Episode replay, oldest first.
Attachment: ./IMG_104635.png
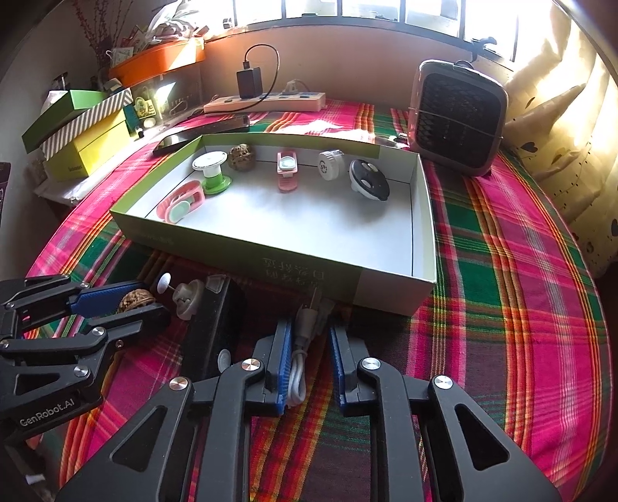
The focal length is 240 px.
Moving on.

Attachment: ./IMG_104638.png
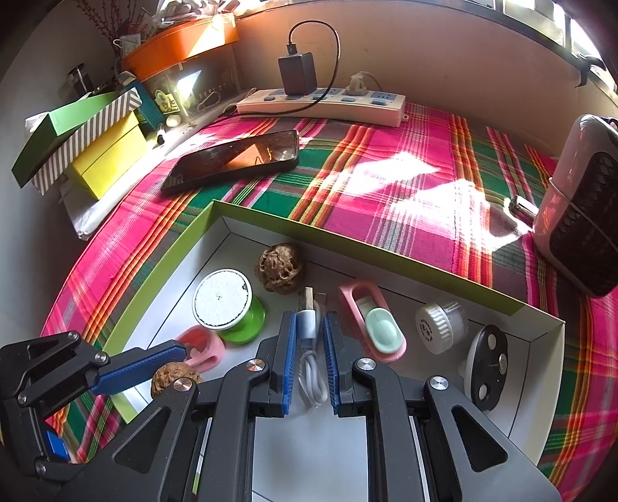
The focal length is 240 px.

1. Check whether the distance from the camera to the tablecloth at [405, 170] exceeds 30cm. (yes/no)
no
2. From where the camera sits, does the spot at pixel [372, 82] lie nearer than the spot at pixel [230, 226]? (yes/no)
no
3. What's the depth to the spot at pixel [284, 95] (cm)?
29.9
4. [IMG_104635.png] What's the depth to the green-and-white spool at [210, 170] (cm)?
19.0
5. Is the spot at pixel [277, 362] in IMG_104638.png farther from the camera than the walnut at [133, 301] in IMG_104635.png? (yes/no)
no
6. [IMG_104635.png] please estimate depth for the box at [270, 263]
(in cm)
12.4
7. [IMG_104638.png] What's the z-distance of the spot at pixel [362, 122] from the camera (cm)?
26.4
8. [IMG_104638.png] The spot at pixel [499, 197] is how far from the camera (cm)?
16.8
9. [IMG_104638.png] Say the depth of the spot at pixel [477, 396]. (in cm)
7.6
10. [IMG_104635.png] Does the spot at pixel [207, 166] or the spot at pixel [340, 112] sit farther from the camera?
spot at pixel [340, 112]
